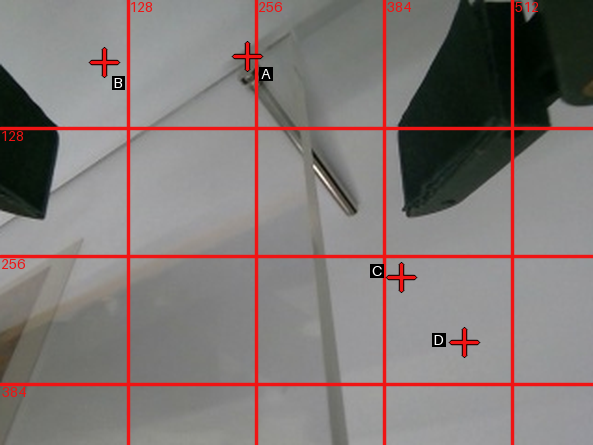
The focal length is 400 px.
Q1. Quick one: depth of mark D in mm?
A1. about 206 millimeters

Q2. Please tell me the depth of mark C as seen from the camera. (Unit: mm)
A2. about 184 millimeters

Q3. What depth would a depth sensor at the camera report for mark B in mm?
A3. about 135 millimeters

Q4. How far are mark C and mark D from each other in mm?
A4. about 56 millimeters

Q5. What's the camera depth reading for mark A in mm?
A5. about 132 millimeters

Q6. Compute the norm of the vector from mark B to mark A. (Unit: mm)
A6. about 50 millimeters

